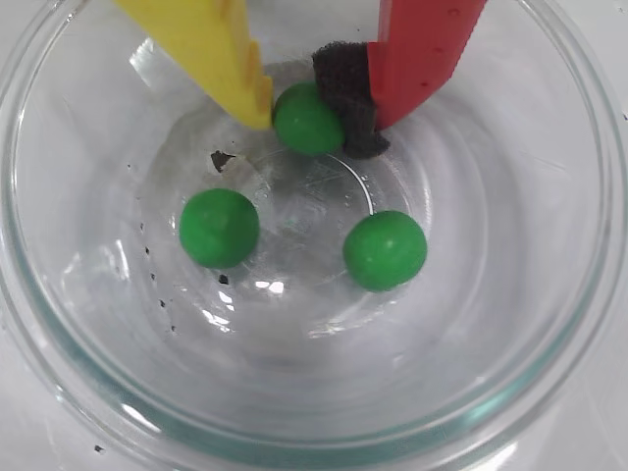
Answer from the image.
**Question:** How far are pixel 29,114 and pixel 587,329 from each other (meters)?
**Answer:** They're about 0.277 meters apart.

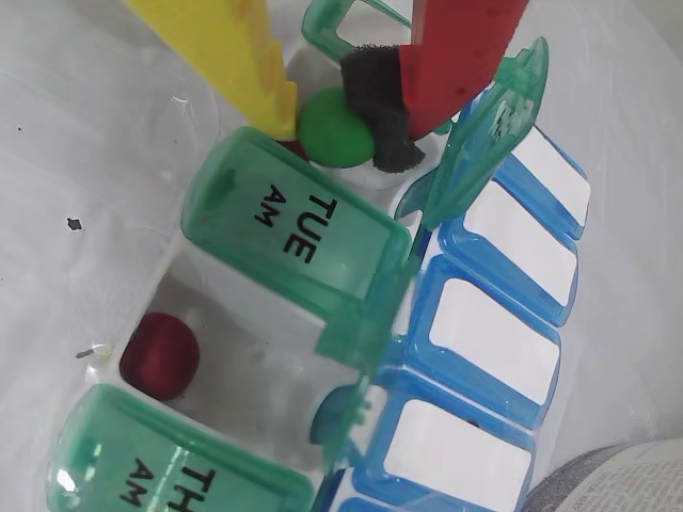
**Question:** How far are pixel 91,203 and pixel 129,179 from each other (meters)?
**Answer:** They're about 0.016 meters apart.

